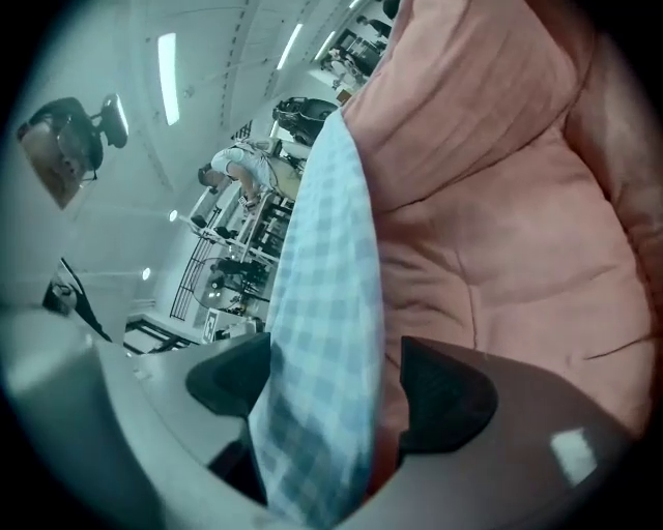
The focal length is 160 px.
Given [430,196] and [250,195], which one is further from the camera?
[250,195]

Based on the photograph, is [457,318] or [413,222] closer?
[457,318]

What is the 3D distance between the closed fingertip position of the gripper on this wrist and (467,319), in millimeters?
168

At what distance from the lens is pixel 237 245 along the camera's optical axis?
6.919 ft

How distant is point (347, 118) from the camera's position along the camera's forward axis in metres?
0.160

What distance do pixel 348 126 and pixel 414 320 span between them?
0.258 meters

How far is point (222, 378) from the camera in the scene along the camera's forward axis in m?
0.048

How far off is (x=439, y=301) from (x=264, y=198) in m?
1.360

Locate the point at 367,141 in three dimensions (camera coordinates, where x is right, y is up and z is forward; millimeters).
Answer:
(39, 144, 161)

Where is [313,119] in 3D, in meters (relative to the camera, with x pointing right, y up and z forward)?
(-0.250, 1.612, 1.428)

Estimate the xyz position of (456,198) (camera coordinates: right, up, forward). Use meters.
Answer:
(0.151, 0.077, 0.159)

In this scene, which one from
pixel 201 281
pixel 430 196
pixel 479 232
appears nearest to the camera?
pixel 479 232

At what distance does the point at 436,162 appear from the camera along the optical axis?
145mm

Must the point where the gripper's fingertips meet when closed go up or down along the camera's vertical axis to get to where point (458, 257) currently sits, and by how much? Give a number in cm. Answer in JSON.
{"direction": "up", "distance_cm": 5.6}

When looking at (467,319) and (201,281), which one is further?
(201,281)

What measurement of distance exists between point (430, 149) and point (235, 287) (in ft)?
12.343

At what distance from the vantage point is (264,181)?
3.819 feet

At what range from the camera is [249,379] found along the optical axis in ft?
0.205

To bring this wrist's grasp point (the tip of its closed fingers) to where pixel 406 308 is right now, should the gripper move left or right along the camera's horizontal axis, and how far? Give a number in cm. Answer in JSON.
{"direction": "right", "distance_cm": 9.9}

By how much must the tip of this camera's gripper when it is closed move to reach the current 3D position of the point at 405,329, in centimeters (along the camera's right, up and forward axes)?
(9.6, -3.6, 7.3)

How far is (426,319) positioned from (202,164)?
4.240 metres

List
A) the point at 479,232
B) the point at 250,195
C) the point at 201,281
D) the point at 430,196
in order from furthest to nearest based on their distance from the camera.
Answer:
the point at 201,281, the point at 250,195, the point at 430,196, the point at 479,232

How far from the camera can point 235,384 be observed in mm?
55

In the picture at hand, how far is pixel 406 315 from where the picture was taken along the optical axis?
0.185 metres

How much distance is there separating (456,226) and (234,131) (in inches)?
185.29

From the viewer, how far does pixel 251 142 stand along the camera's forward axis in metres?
0.987
